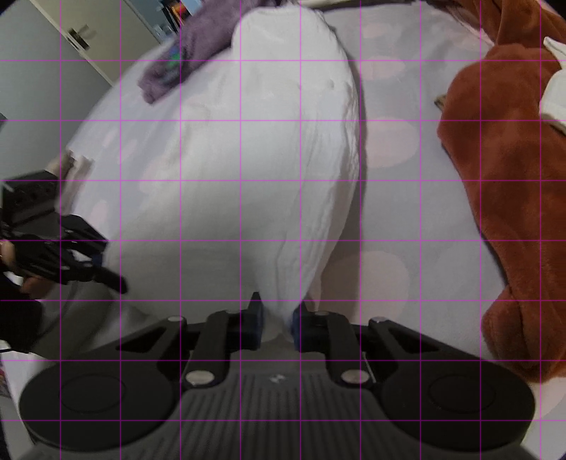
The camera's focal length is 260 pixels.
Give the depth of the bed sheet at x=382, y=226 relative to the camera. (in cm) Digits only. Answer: 19.2
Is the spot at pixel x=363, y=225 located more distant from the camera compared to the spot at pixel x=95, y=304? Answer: No
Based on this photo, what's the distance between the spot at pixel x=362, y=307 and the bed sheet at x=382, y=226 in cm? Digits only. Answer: 6.4
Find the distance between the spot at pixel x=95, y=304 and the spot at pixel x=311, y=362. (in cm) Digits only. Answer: 28.5
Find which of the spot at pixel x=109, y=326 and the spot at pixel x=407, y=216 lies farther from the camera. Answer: spot at pixel x=109, y=326
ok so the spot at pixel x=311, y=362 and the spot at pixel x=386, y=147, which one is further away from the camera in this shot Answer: spot at pixel x=386, y=147
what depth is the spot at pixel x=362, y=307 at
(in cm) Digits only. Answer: 17.2
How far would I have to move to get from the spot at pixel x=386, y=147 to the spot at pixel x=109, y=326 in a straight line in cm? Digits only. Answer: 36.9
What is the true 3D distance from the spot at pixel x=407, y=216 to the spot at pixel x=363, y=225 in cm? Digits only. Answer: 3.6
